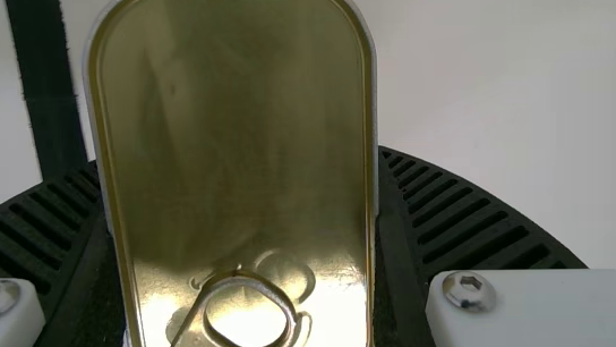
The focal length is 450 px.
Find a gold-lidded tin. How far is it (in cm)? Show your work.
Position in the image: (229, 84)
Opposite edges: (103, 192), (376, 187)
Span in pixels = √((376 - 103)² + (192 - 187)²) = 273 px
True span ≈ 5.2 cm
Depth = focal length × true span / span in pixels = 450 × 5.2 / 273 = 8.6 cm
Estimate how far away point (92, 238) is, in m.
0.083
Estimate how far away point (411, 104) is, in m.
0.185
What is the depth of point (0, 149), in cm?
16.8
